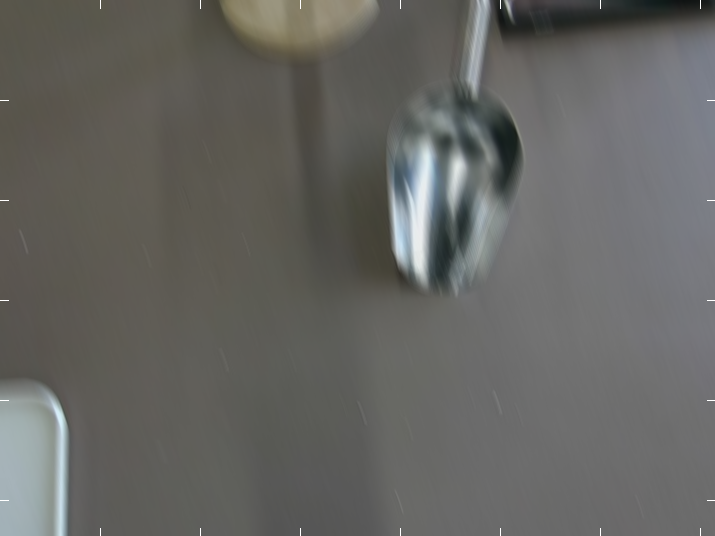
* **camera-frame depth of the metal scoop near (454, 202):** 40.2 cm.
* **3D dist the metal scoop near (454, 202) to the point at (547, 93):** 13.1 cm.
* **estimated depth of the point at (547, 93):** 43.2 cm.
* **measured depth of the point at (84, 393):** 42.1 cm.
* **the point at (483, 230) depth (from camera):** 39.4 cm.
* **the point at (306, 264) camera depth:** 42.4 cm.
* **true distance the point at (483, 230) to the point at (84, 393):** 34.6 cm.
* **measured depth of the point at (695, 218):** 40.4 cm.
